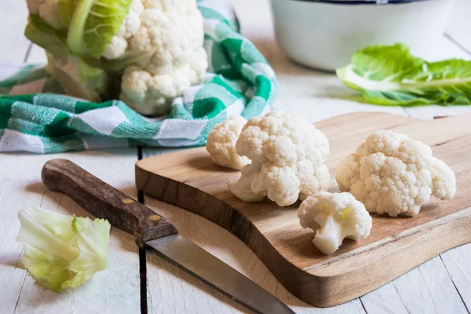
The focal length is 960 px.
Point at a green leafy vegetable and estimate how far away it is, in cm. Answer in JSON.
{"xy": [62, 247], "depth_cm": 67.1}
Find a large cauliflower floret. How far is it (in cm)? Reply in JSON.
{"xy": [394, 174], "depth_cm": 70.7}
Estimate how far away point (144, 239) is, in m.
0.693
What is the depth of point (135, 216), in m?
0.704
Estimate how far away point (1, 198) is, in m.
0.791
